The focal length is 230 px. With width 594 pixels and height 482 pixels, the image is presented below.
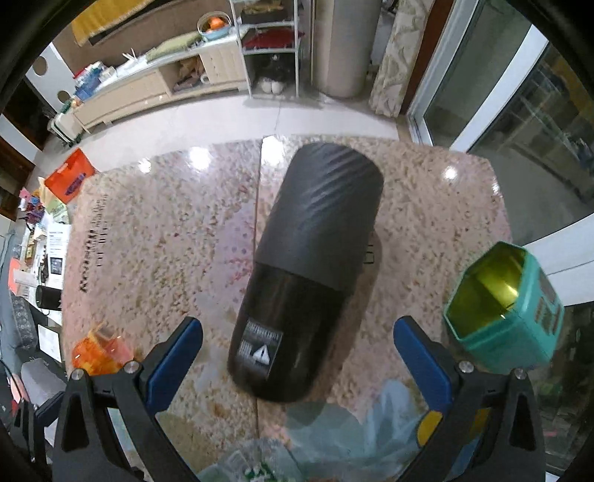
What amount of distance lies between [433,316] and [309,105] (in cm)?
140.9

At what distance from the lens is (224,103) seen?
1226 mm

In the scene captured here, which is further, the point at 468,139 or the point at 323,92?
the point at 323,92

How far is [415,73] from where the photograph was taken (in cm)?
83.9

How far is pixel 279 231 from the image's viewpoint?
4.96 inches

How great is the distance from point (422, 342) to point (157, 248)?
0.23m

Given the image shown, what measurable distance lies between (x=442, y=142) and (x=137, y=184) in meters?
1.40

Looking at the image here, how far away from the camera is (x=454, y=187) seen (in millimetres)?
208

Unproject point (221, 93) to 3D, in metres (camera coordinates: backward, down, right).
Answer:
(-1.254, -1.121, -0.547)

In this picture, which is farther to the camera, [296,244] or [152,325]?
[152,325]

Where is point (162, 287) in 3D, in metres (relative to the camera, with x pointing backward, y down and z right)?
(-0.187, 0.033, -0.130)

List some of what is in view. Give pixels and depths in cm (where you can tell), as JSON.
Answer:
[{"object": "granite table", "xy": [167, 237], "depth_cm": 19.9}, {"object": "teal tin", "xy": [509, 312]}, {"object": "tall black cup", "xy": [308, 267], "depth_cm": 11.6}]

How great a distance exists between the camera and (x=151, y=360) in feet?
0.23

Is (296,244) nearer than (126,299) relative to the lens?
Yes

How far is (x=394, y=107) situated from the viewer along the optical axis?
1066 millimetres

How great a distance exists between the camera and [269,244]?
0.413ft

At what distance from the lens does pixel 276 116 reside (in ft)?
3.87

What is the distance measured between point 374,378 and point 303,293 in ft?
0.39
